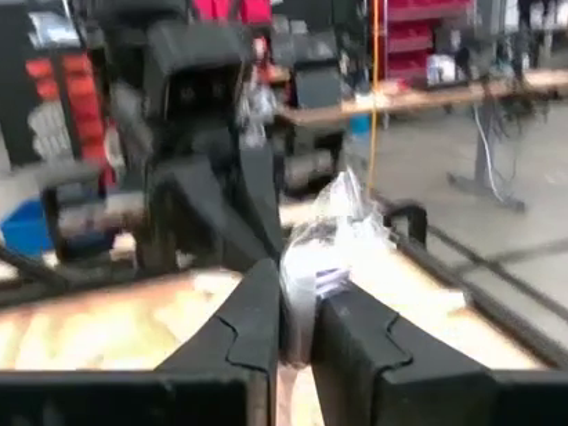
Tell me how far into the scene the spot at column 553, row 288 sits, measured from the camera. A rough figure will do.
2.04 metres
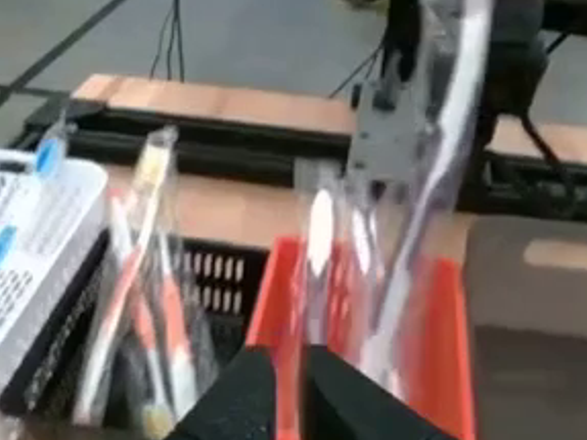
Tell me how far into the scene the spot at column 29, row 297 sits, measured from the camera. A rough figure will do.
0.32 metres
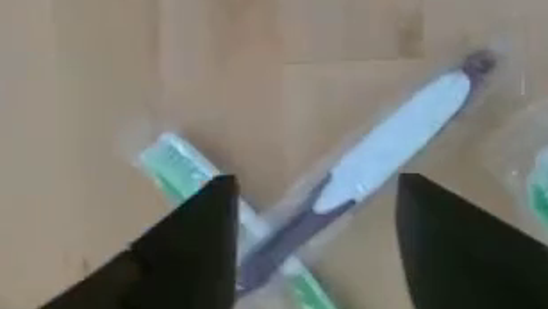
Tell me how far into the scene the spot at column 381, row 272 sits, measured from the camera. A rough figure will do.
0.19 metres
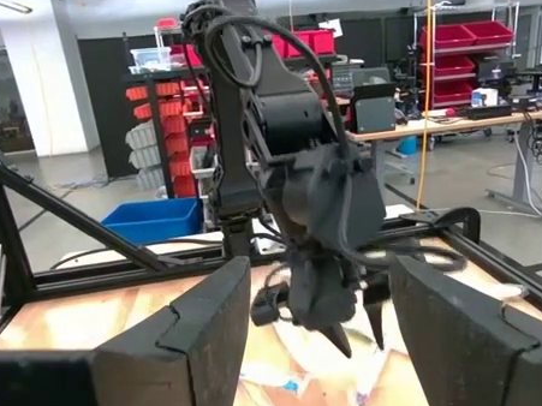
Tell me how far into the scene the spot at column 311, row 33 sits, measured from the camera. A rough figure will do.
2.08 metres
